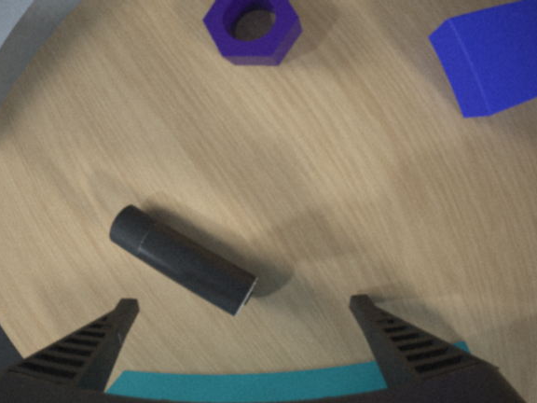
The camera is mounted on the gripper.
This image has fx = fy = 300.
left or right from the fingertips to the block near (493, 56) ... right
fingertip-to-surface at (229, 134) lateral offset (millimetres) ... 6 left
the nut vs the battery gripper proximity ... battery
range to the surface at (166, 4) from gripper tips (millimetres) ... 146
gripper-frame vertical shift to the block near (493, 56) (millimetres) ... 107 up
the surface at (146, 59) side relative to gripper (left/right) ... left
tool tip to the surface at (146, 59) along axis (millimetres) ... 29
